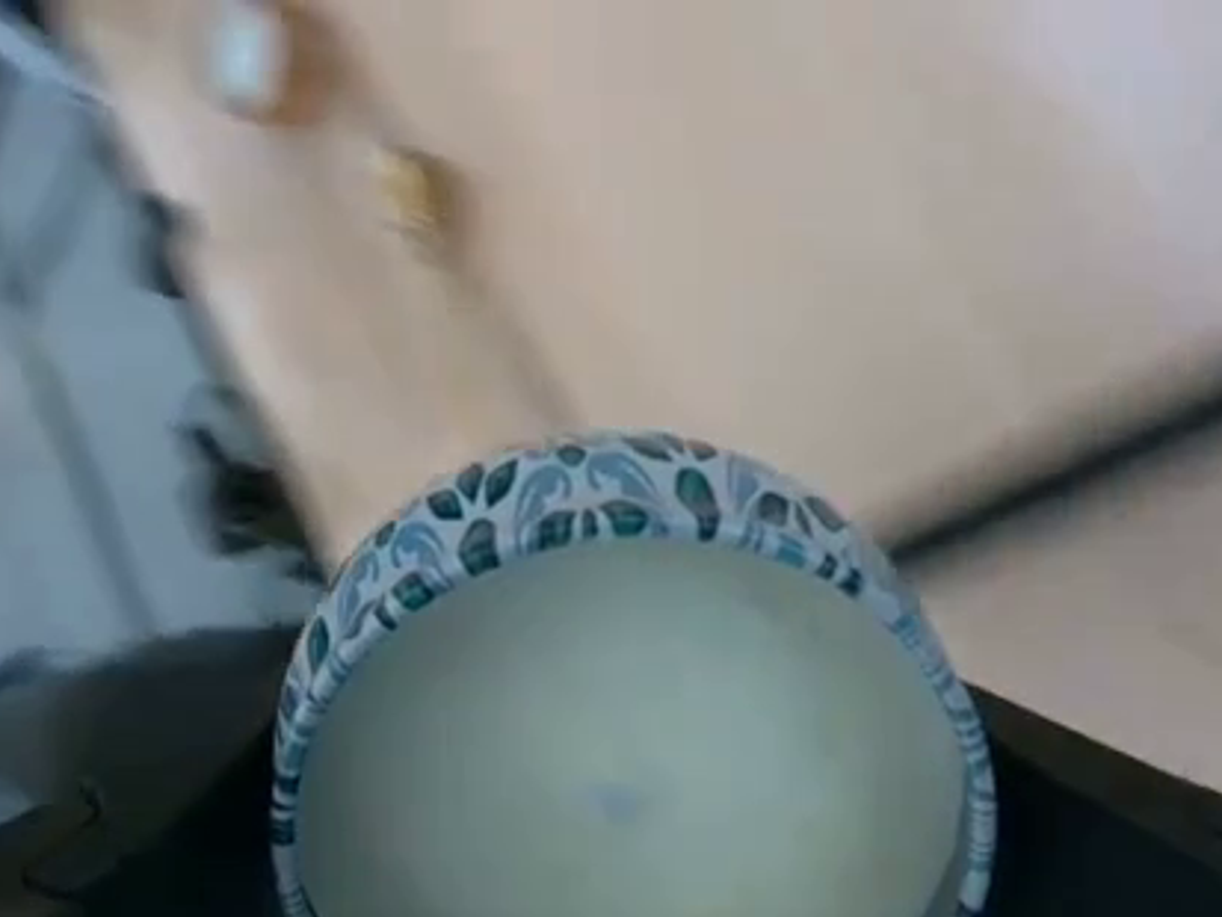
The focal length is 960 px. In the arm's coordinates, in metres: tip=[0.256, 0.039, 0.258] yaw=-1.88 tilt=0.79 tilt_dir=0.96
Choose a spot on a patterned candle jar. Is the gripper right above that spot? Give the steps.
Patterned candle jar: pixel (628, 814)
Going straight down, the gripper lands at: (591, 701)
Offset right in the picture ≈ 0.016 m
Offset up in the picture ≈ -0.003 m
Picture right, in the arm's axes = (cos(yaw), sin(yaw)) = (cos(-1.88), sin(-1.88)) = (-0.304, -0.953)
Picture up, in the arm's axes = (-sin(yaw), cos(yaw)) = (0.953, -0.304)
Move = offset right · picture right + offset up · picture up = 0.016 · (-0.304, -0.953) + (-0.003) · (0.953, -0.304) = (-0.008, -0.014) m
New position = tip + move = (0.256, 0.039) + (-0.008, -0.014) = (0.248, 0.025) m
Distance to move = √((-0.008)² + (-0.014)²) = 0.016 m
Lined up (within 0.02 m)? 0.016 < 0.02, so yes
